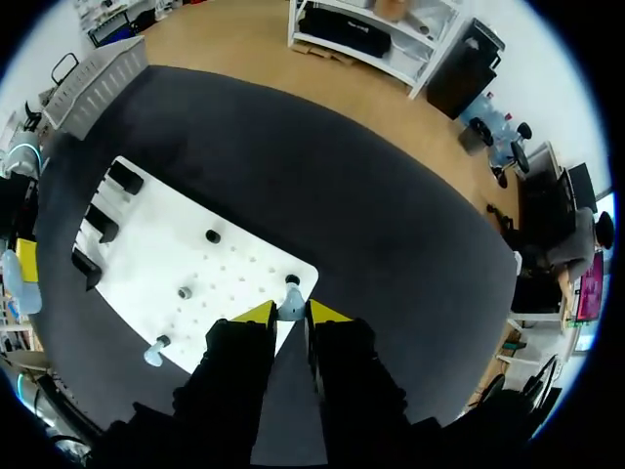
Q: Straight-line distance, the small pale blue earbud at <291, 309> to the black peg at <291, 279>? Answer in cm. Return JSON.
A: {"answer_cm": 6.9}
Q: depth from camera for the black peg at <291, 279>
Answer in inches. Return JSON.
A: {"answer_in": 6.9}
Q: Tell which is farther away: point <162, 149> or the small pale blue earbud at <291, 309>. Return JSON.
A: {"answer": "point <162, 149>"}
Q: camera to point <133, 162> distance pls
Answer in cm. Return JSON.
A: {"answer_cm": 19.4}
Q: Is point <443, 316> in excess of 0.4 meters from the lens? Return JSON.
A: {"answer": false}
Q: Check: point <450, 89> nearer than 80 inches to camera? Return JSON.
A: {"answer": true}
